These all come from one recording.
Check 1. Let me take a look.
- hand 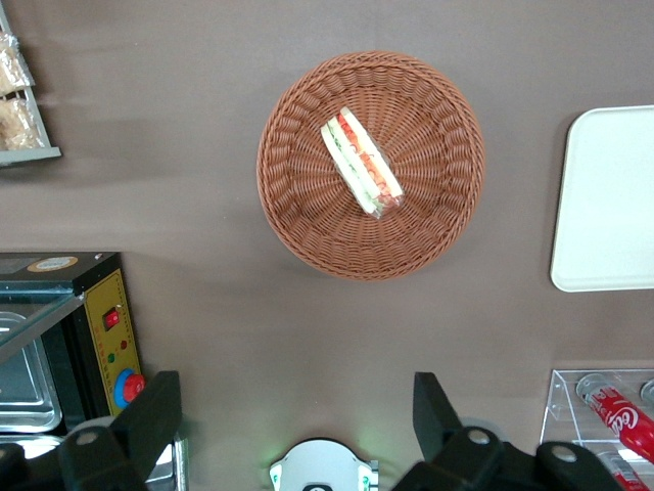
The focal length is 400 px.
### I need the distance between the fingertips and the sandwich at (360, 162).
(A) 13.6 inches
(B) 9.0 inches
A

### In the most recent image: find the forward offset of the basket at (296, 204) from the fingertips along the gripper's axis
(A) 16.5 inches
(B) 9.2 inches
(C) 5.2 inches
A

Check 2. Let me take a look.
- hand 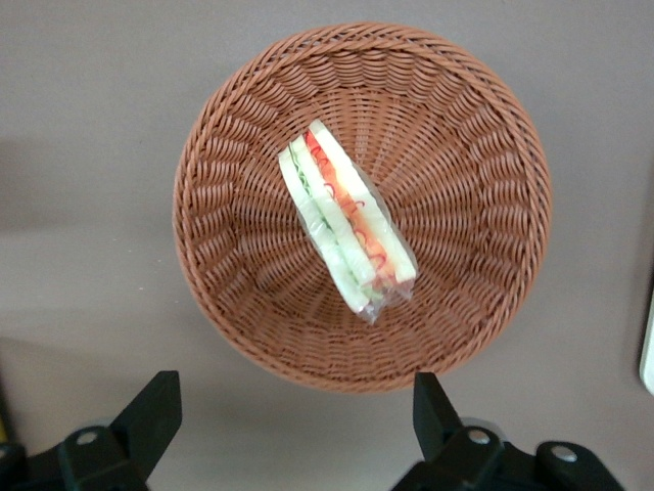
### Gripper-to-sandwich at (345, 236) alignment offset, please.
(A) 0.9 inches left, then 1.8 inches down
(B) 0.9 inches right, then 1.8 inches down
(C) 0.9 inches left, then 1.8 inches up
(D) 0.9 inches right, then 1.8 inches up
D

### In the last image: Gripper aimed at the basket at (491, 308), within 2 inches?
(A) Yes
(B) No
B

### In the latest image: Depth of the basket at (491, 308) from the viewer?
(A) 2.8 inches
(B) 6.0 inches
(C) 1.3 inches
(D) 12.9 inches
D

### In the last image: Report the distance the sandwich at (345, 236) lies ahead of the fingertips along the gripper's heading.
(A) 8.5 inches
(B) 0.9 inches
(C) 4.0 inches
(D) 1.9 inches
C

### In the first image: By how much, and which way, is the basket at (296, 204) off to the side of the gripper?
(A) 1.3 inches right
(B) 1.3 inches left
B

